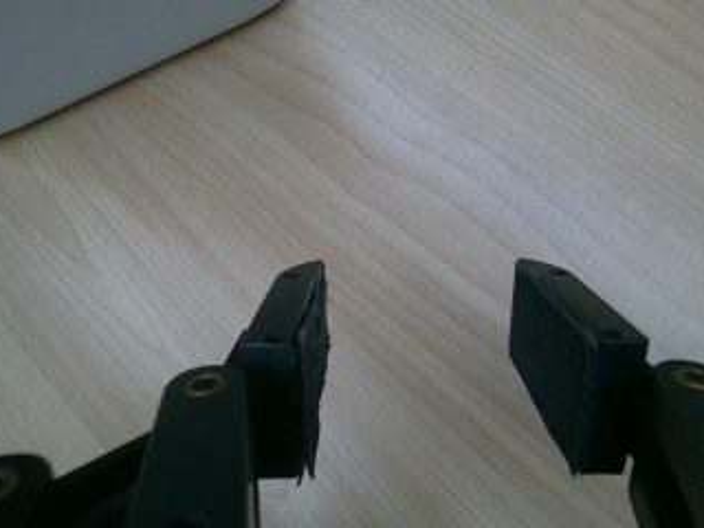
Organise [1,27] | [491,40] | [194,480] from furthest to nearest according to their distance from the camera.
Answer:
[491,40], [1,27], [194,480]

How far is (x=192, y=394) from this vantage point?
0.067 meters

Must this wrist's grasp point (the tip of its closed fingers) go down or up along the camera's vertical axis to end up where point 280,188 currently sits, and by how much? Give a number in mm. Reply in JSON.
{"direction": "up", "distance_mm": 38}

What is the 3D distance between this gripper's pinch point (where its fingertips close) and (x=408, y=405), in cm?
6.6

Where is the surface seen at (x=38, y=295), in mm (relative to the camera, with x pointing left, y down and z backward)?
(122, 12, -192)

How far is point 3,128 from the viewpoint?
20.4 cm

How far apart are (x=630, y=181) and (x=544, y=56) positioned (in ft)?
0.199

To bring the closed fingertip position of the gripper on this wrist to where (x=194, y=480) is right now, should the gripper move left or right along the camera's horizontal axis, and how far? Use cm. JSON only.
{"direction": "left", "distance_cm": 3.2}

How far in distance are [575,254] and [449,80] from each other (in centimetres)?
8.4

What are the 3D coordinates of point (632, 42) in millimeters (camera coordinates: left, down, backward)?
(-112, -88, -183)

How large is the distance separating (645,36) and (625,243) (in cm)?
8.7

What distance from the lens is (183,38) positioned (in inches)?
7.74

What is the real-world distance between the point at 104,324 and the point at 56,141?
0.083 meters

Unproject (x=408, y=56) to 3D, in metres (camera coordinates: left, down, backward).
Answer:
(-0.023, -0.085, -0.195)

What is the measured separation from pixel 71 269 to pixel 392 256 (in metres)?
0.126

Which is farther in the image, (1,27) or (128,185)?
(128,185)

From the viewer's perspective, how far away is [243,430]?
6.0 cm

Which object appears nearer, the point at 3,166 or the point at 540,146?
the point at 540,146

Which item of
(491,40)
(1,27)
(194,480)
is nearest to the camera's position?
(194,480)

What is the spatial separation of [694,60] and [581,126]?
52 millimetres

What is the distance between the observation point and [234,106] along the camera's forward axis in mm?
199

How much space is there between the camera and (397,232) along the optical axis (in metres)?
0.178

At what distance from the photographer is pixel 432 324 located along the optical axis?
0.169 m

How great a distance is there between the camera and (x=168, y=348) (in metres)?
0.180

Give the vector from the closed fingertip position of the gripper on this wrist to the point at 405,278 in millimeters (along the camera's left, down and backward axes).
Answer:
(-5, -3, -62)

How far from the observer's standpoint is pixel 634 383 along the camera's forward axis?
0.068 meters

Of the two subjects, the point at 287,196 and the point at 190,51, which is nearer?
the point at 287,196
